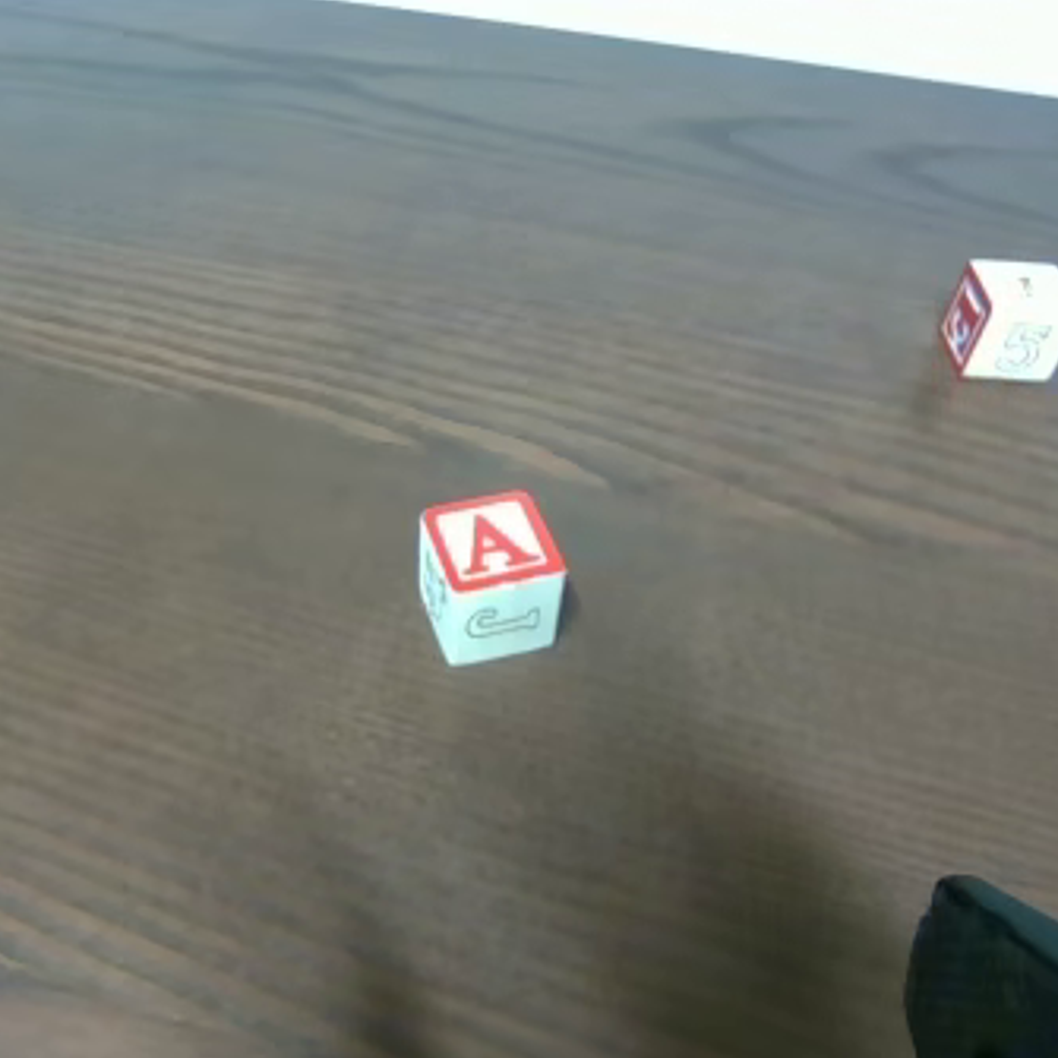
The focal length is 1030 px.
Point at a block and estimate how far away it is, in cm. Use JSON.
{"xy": [494, 566], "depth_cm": 25.2}
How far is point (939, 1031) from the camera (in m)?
0.09
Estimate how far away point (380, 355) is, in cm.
35.4
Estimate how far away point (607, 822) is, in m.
0.24
